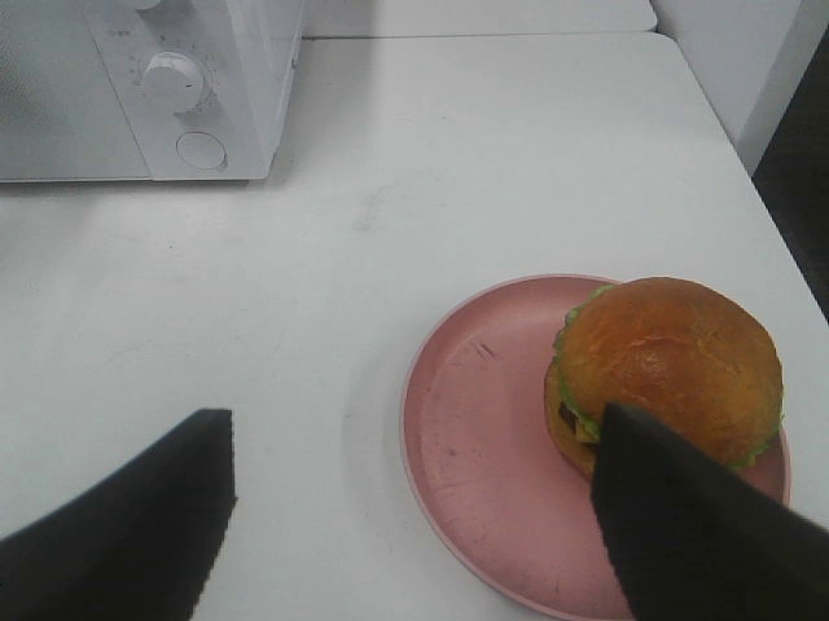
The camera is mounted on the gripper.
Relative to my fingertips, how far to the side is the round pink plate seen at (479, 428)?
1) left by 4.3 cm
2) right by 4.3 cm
2) right by 4.3 cm
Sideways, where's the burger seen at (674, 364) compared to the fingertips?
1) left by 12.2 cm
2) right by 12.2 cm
2) right by 12.2 cm
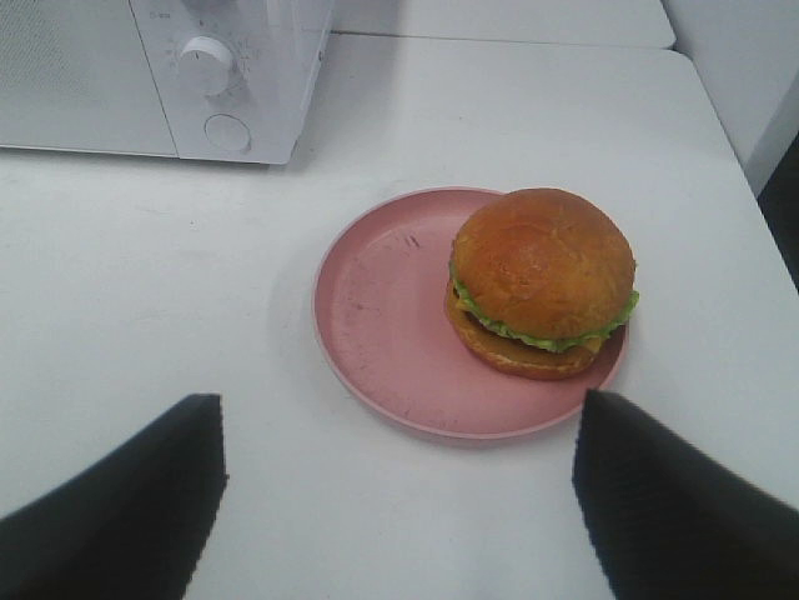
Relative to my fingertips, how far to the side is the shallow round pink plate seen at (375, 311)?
left by 1.1 cm
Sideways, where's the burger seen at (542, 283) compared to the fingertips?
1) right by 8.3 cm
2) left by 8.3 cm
1) right by 8.3 cm
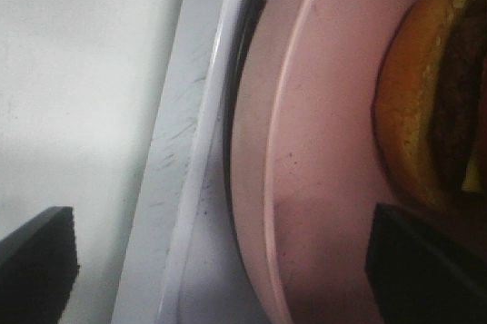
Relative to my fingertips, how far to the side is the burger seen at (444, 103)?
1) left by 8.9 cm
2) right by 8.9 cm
2) right by 8.9 cm
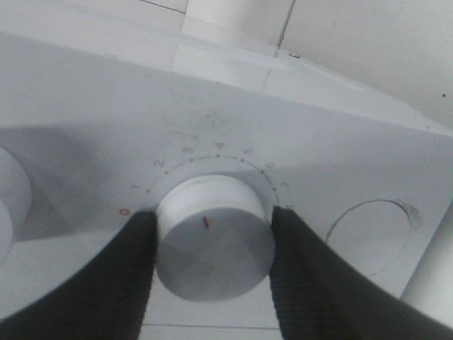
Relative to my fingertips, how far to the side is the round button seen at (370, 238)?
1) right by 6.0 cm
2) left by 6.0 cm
1) right by 6.0 cm
